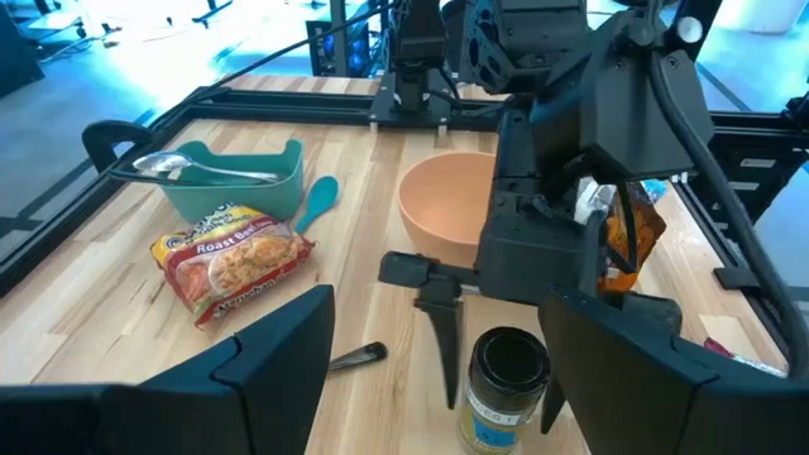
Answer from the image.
**Which way, left or right in the camera's view, would the black lid move if kicked on the side turned away from the rice packet at x=234, y=258?**
Left.

**If the robot must leave behind whichever item appears nearer the bottom of the photo, which of the black lid or the rice packet at x=234, y=258 does it take?**
The rice packet.

**Seen from the camera, would moving rightward make the gripper's sideways miss of the rice packet at x=234, y=258 worse?**
Yes.

**Using a camera frame where z increases straight out from the lens, is the z value of the black lid larger than that of the rice packet at x=234, y=258?**
No.

**From the camera's view, to sweep the black lid away from the gripper, do you sweep to the left?**
No.

**When painting this scene from back to front, would the black lid be painted after the rice packet at x=234, y=258?**
Yes.

